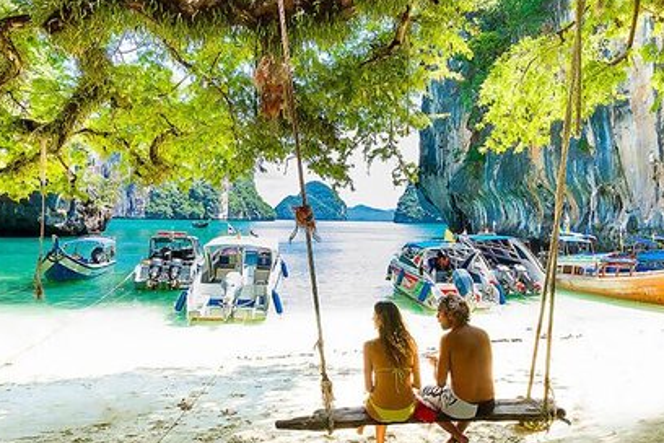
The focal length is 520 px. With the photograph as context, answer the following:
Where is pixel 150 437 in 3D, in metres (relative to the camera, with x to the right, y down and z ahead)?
(-1.51, 1.82, 4.82)

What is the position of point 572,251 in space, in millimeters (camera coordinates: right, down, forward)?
(14130, 1762, 29475)

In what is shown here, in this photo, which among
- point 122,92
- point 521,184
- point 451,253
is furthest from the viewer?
point 521,184

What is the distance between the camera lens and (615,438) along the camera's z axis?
3.79 m

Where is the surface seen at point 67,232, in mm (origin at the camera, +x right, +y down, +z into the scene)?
(-22157, 727, 47873)

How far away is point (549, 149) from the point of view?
2822 cm

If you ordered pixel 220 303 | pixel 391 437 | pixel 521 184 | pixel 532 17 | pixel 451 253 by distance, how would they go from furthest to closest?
pixel 521 184 → pixel 532 17 → pixel 451 253 → pixel 220 303 → pixel 391 437

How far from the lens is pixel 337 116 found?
5.83 meters

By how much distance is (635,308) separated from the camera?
13.8 m

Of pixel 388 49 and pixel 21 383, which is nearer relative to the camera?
pixel 388 49

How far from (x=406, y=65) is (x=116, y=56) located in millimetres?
3469

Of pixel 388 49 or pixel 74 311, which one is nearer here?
pixel 388 49

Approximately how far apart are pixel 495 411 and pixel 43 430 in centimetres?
413

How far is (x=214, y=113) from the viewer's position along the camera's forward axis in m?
6.65

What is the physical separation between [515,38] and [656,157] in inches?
427

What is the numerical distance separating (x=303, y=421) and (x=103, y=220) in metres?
49.9

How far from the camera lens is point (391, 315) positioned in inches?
142

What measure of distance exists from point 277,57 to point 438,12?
2.07 m

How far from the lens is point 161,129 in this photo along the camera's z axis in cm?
700

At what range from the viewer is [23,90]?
23.0 ft

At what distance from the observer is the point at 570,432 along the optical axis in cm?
405

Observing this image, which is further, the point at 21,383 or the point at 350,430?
the point at 21,383

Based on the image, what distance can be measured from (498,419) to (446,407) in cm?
36
